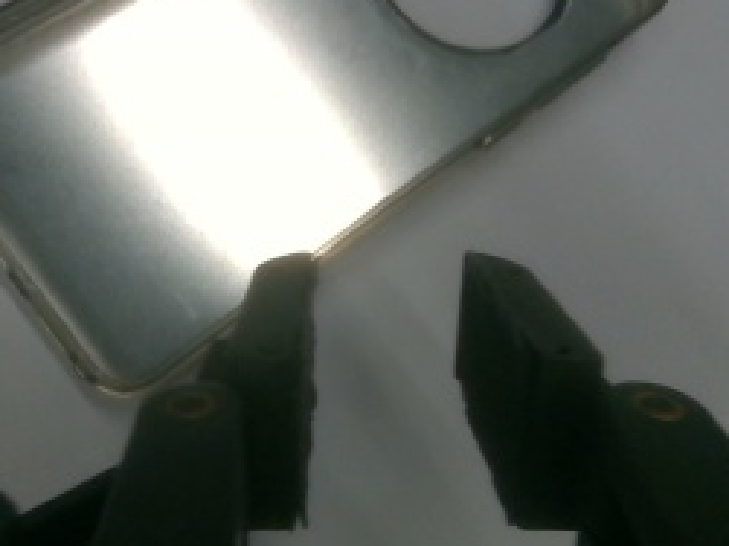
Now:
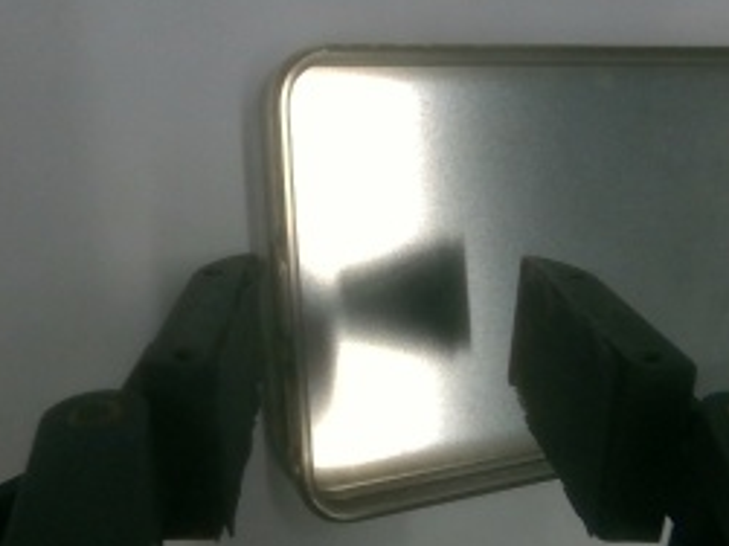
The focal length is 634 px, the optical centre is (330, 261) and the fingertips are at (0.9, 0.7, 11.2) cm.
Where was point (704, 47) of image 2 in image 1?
out of view
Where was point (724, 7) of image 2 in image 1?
out of view
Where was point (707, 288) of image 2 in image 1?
[385, 56]
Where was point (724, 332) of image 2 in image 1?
[425, 79]
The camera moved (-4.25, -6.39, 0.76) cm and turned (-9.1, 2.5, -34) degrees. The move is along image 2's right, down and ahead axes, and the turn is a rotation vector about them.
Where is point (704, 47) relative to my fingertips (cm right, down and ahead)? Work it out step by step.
Same point in image 1: out of view, so can't triangulate
Depth by eye ≈ 12.8 cm
Right of the camera = (x - centre x) * depth / focal length = (704 - 330) * 12.8 / 634 = 7.6 cm
Down from the camera = (y - centre y) * depth / focal length = (47 - 261) * 12.8 / 634 = -4.3 cm
From the fingertips = (right, down, depth) - fingertips = (7.6, -4.3, 12.8) - (0.9, 0.7, 11.2) = (6.7, -5.0, 1.6) cm
Between the fingers? no
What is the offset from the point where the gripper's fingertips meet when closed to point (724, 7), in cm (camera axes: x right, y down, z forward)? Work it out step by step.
Same point in image 1: out of view, so can't triangulate
Depth by eye ≈ 13.2 cm
Right of the camera = (x - centre x) * depth / focal length = (724 - 330) * 13.2 / 634 = 8.2 cm
Down from the camera = (y - centre y) * depth / focal length = (7 - 261) * 13.2 / 634 = -5.3 cm
From the fingertips = (right, down, depth) - fingertips = (8.2, -5.3, 13.2) - (0.9, 0.7, 11.2) = (7.3, -6.0, 2.0) cm
Between the fingers? no
